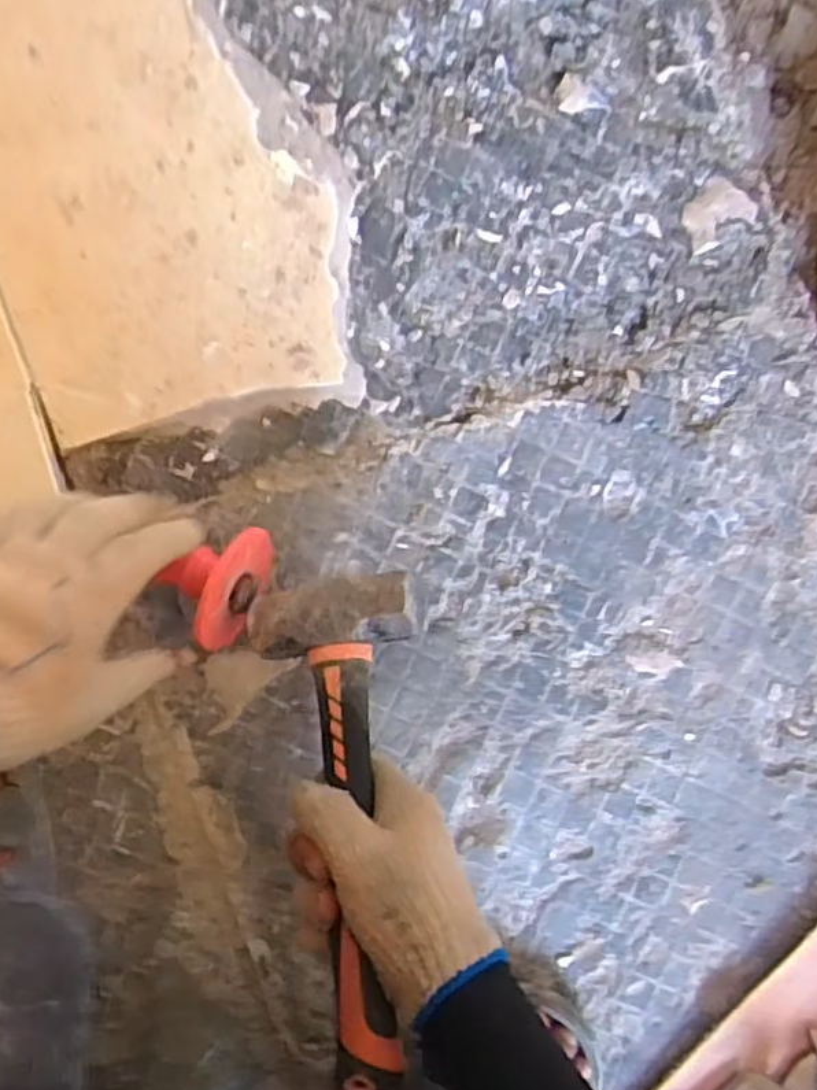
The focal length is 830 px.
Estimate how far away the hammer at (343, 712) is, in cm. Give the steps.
Opposite edges: (347, 574), (347, 1089)
Actual span across the line of sight ≈ 28.6 cm
Span in the image = 1089 − 574 = 515 px
Depth = focal length × actual span ÷ span in the image = 830 × 28.6 ÷ 515 = 46.1 cm
